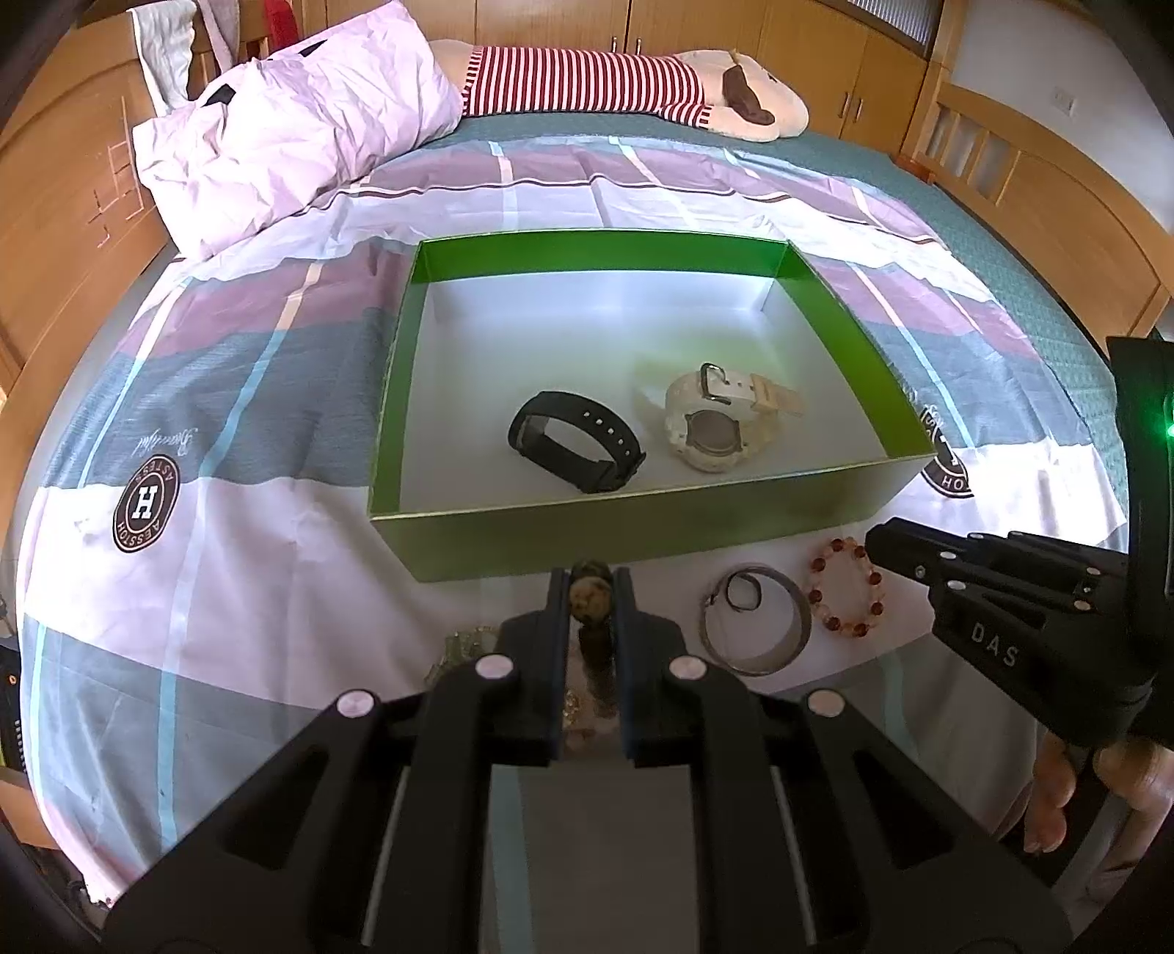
> Tell me the distance from the viewpoint to the black watch located at (x=588, y=415). Answer in metres.
Looks like 0.211 meters.
> Find the true width of the black watch located at (x=588, y=415). Answer in metres.
0.066 meters
> What's farther from the viewpoint: the patchwork bedspread located at (x=234, y=597) or the striped plush toy located at (x=727, y=94)?
Farther: the striped plush toy
> What's the camera depth reading for the cream watch located at (x=719, y=415)? Answer in metres.
I'd estimate 0.263 meters.
> Tell me how far into the scene the green box located at (x=629, y=525) sits, measured from the camera. Answer in metres.
Somewhere near 0.187 meters.
